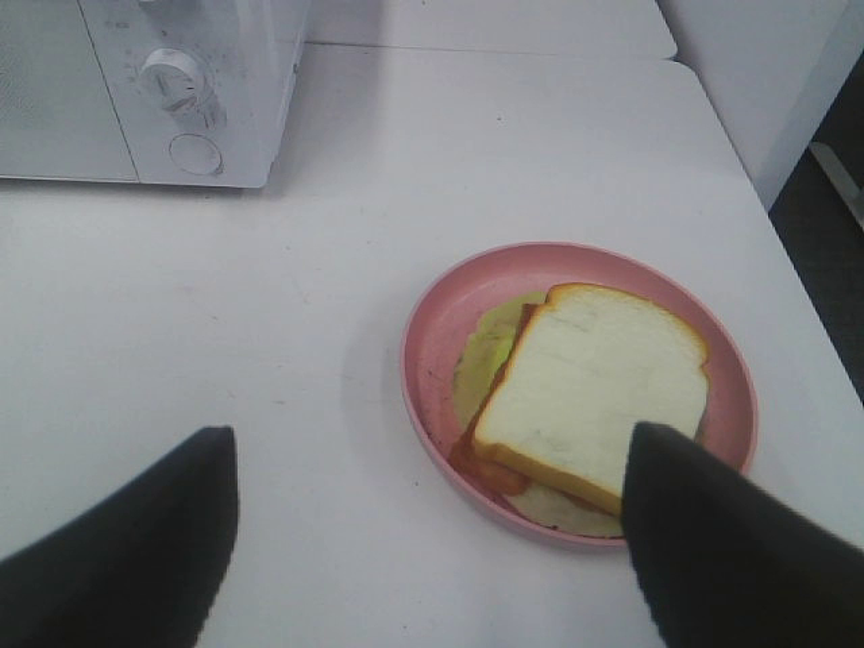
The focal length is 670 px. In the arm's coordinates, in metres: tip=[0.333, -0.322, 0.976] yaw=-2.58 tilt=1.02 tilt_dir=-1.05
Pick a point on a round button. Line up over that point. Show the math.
Round button: at (196, 154)
Going straight down, the gripper lands: below the picture
Error right in the picture ≈ -0.146 m
Error up in the picture ≈ 0.329 m
Picture right, in the arm's axes = (cos(yaw), sin(yaw)) = (cos(-2.58), sin(-2.58)) = (-0.846, -0.533)
Picture up, in the arm's axes = (-sin(yaw), cos(yaw)) = (0.533, -0.846)
Move = error right * picture right + error up * picture up = -0.146 * (-0.846, -0.533) + 0.329 * (0.533, -0.846) = (0.299, -0.201) m
Goal = tip + move = (0.333, -0.322) + (0.299, -0.201) = (0.632, -0.523) m
Distance to move = sqrt(0.299^2 + (-0.201)^2) = 0.360 m
Lined up to begin with (within 0.02 m)? 0.360 >= 0.02, so no
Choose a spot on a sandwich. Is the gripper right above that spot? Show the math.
Sandwich: at (562, 367)
Going straight down, the gripper lands: below the picture
Error right in the picture ≈ 0.091 m
Error up in the picture ≈ 0.147 m
Picture right, in the arm's axes = (cos(yaw), sin(yaw)) = (cos(-2.58), sin(-2.58)) = (-0.846, -0.533)
Picture up, in the arm's axes = (-sin(yaw), cos(yaw)) = (0.533, -0.846)
Move = error right * picture right + error up * picture up = 0.091 * (-0.846, -0.533) + 0.147 * (0.533, -0.846) = (0.001, -0.173) m
Goal = tip + move = (0.333, -0.322) + (0.001, -0.173) = (0.334, -0.495) m
Distance to move = sqrt(0.001^2 + (-0.173)^2) = 0.173 m
Lined up (within 0.02 m)? 0.173 >= 0.02, so no
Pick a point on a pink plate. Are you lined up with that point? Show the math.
Pink plate: at (500, 276)
Going straight down, the gripper lands: below the picture
Error right in the picture ≈ 0.070 m
Error up in the picture ≈ 0.242 m
Picture right, in the arm's axes = (cos(yaw), sin(yaw)) = (cos(-2.58), sin(-2.58)) = (-0.846, -0.533)
Picture up, in the arm's axes = (-sin(yaw), cos(yaw)) = (0.533, -0.846)
Move = error right * picture right + error up * picture up = 0.070 * (-0.846, -0.533) + 0.242 * (0.533, -0.846) = (0.070, -0.242) m
Goal = tip + move = (0.333, -0.322) + (0.070, -0.242) = (0.403, -0.564) m
Distance to move = sqrt(0.070^2 + (-0.242)^2) = 0.252 m
Lined up (within 0.02 m)? 0.252 >= 0.02, so no
